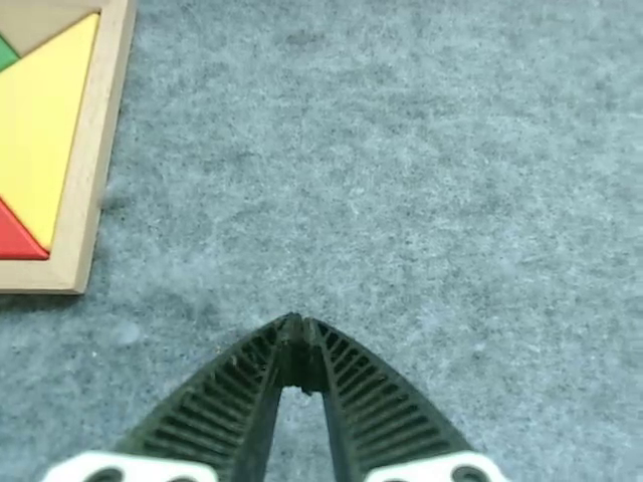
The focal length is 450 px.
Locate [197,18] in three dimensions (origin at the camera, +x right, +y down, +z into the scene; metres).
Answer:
(-0.056, -0.092, 0.187)

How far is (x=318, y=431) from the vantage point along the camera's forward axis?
142 mm

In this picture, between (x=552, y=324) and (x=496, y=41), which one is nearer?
(x=552, y=324)

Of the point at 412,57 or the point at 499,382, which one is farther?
the point at 412,57

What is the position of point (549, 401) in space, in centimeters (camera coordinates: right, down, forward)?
(7.0, 5.2, 14.8)

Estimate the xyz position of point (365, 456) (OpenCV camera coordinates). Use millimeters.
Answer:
(6, 38, 80)

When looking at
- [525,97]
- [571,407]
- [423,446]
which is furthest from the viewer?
[525,97]

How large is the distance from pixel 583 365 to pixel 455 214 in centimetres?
6.6

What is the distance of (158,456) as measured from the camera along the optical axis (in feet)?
0.260

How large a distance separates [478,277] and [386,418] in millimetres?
84

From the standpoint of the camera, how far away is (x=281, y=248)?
0.521 ft

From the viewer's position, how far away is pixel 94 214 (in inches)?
6.16

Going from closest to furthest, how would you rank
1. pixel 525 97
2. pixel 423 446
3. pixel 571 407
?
pixel 423 446 < pixel 571 407 < pixel 525 97

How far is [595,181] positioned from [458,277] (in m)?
0.067

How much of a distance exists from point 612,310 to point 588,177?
0.051 metres

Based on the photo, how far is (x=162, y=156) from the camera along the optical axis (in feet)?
0.550

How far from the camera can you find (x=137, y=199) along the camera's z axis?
0.162 meters

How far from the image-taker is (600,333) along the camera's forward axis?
0.155m

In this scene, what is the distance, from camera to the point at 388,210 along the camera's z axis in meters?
0.165

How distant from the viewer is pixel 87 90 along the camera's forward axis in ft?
0.540

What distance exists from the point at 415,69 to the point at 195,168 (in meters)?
0.096

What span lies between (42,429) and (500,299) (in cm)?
15.2

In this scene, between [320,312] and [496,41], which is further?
[496,41]
